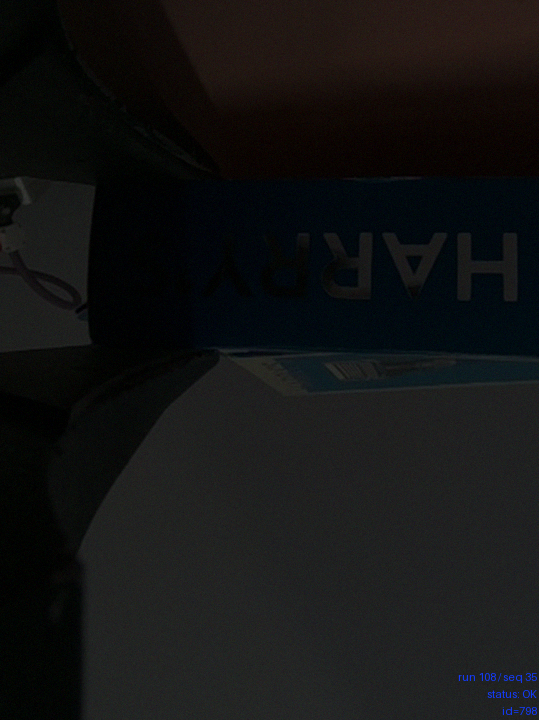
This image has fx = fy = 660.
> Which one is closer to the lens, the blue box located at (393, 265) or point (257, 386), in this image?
Out of the blue box located at (393, 265) and point (257, 386), closest to the camera is the blue box located at (393, 265).
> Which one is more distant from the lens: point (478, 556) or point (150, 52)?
Given point (478, 556) and point (150, 52), the farther one from the lens is point (478, 556).
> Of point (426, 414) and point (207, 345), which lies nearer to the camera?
Of the two, point (426, 414) and point (207, 345), the one nearest the camera is point (207, 345).
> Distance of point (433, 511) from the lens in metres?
The scene depth at point (433, 511) is 0.709 metres.
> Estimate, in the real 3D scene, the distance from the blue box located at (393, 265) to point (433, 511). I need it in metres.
Taking depth into account, the blue box located at (393, 265) and point (433, 511) are 0.633 metres apart.
